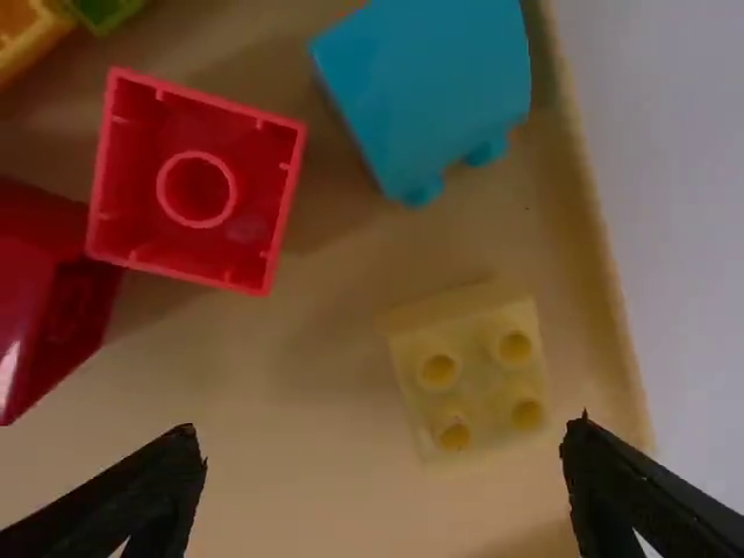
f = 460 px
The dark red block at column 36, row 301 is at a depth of 7.3 centimetres.
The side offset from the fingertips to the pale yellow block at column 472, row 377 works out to 1.9 centimetres right.
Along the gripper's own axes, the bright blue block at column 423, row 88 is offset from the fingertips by 0.6 centimetres right, 6.9 centimetres up and 1.0 centimetres forward.
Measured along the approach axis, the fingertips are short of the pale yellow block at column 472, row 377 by 1.0 centimetres.
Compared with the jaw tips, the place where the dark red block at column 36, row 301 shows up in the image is higher.
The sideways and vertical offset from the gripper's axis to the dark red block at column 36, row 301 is 5.6 centimetres left and 3.8 centimetres up.
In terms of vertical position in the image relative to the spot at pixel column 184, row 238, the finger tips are further down.
